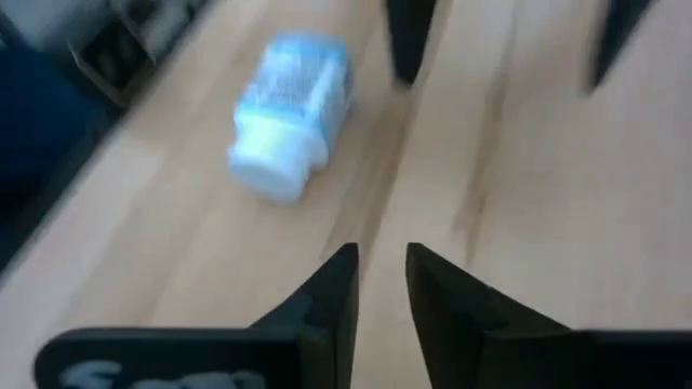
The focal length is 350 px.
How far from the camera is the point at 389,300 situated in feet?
0.523

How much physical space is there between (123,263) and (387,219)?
0.140 meters

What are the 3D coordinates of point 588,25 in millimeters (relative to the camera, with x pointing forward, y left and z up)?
(221, -154, 109)

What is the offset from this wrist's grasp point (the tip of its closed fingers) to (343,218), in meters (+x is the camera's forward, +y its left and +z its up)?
(0.071, 0.013, 0.007)

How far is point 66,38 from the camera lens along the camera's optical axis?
0.623ft

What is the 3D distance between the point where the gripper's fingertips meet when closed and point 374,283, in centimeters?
5.9

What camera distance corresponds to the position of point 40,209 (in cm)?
20.5

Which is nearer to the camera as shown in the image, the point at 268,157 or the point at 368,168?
the point at 268,157

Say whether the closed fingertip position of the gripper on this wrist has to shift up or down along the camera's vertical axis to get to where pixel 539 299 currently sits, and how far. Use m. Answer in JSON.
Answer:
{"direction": "down", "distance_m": 0.027}

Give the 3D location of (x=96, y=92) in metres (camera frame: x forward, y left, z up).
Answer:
(0.211, 0.153, 0.064)

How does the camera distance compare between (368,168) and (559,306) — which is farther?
(368,168)

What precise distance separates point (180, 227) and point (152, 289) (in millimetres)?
34

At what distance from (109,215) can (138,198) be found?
1.8 cm

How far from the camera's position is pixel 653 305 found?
5.76 inches

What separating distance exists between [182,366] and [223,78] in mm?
232

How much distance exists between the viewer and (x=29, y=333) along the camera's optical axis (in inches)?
6.75

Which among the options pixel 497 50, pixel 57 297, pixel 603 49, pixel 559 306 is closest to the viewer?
pixel 603 49

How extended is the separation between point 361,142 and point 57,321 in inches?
7.11

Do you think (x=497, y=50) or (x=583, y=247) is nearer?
(x=583, y=247)

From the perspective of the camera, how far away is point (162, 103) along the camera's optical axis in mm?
231

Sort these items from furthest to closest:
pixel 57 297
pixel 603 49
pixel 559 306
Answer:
pixel 57 297 > pixel 559 306 > pixel 603 49

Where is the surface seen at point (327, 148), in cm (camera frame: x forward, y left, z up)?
(18.6, 1.1, 2.5)

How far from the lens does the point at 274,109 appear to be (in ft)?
0.569

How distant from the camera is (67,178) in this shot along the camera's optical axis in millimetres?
213

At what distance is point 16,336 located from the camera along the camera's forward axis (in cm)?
17.1

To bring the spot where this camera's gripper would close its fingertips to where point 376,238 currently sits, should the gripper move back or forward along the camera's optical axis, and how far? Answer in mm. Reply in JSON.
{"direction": "forward", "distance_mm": 64}

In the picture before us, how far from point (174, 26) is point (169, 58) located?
32 millimetres
